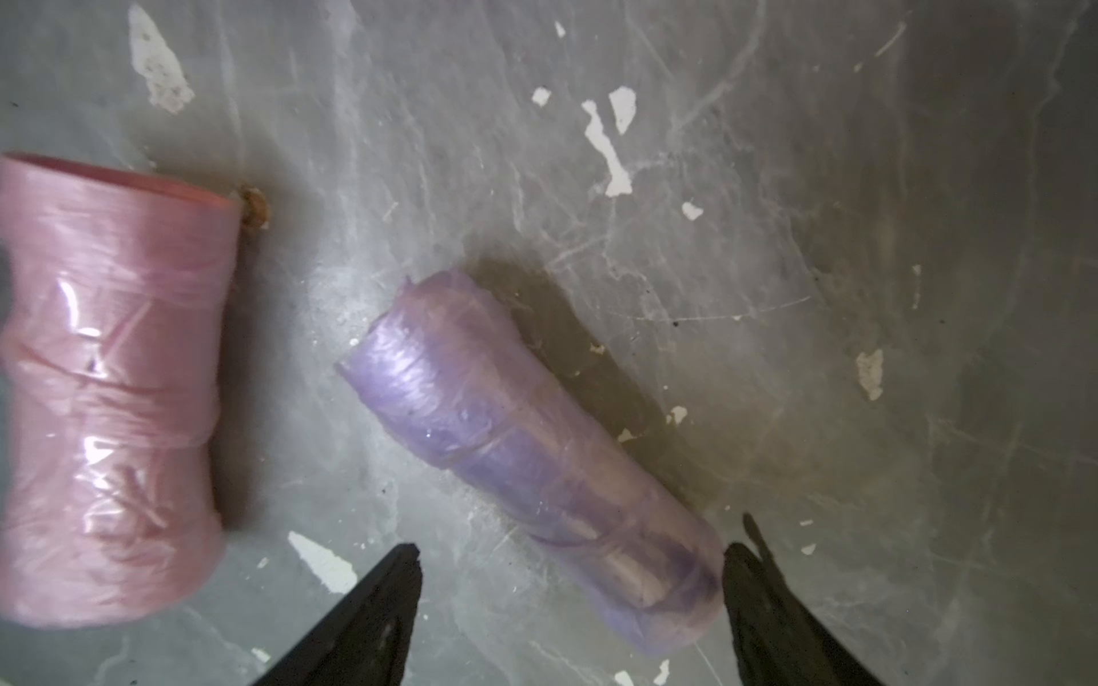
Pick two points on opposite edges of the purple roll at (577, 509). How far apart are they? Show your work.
Real span ≈ 11.3 cm
Opposite edges: (388, 309), (698, 636)
Apparent span = √((698 - 388)² + (636 - 309)²) = 451 px
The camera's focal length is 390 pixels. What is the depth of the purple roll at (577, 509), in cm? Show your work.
Distance from the camera = focal length · real span / apparent span = 390 · 11.3 / 451 = 9.8 cm
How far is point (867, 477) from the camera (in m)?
0.13
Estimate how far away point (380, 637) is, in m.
0.08
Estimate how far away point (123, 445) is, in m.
0.09
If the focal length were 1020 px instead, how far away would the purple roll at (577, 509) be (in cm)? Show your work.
Distance from the camera = focal length · real span / apparent span = 1020 · 11.3 / 451 = 25.6 cm
